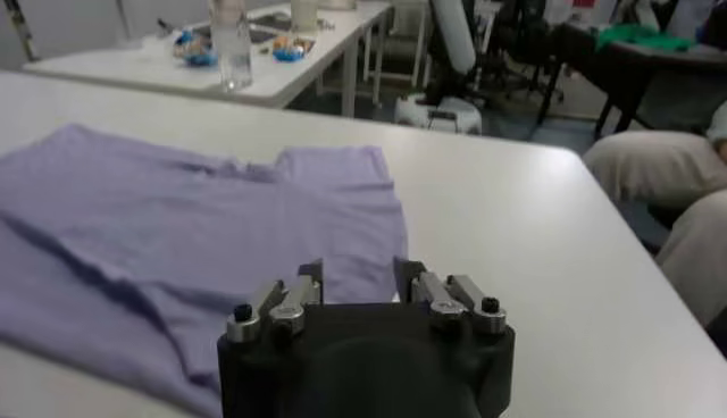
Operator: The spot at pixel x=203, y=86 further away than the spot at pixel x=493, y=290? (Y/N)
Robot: Y
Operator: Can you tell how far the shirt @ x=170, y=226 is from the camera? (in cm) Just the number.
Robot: 41
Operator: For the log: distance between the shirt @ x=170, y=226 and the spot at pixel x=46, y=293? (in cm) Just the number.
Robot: 12
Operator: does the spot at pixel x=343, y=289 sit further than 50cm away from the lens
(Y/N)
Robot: N
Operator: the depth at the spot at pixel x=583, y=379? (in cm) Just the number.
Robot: 29
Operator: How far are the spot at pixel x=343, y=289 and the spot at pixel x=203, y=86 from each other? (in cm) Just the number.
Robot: 67
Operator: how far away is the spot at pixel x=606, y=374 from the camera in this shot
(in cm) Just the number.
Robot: 30
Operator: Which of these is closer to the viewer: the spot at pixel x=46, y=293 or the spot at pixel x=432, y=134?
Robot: spot at pixel x=46, y=293
